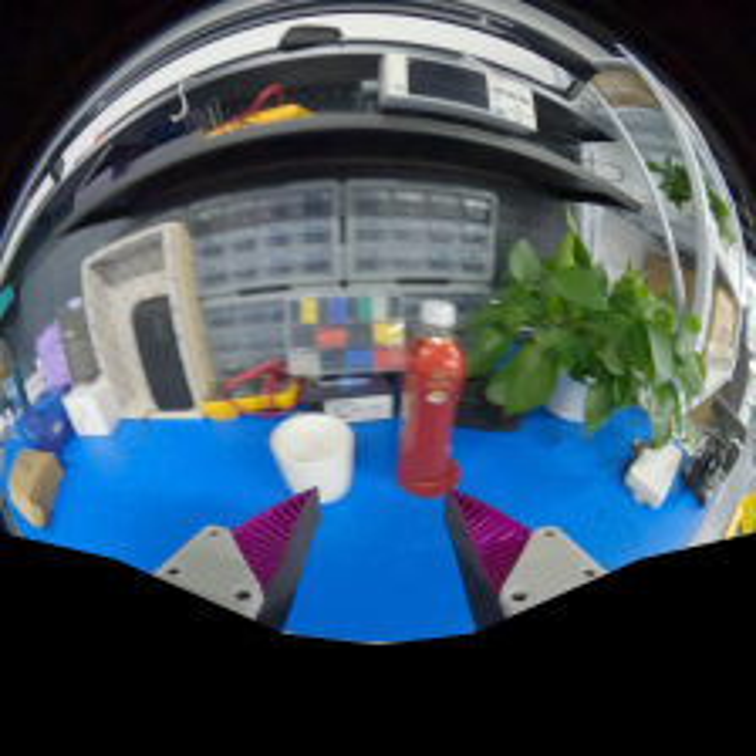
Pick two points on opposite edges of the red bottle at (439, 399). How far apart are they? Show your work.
Physical size ~ 5.1 cm
Edge pixels: (407, 397), (458, 401)
Size in the image = sqrt((458 - 407)**2 + (401 - 397)**2) = 51 px
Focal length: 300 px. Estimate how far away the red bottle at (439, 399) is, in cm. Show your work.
Distance from the camera = focal length * physical size / size in the image = 300 * 5.1 / 51 = 30.0 cm
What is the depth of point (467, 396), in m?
0.425
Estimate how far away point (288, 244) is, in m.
0.446
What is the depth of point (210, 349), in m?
0.507
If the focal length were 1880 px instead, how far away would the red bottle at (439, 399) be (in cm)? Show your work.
Distance from the camera = focal length * physical size / size in the image = 1880 * 5.1 / 51 = 188.0 cm
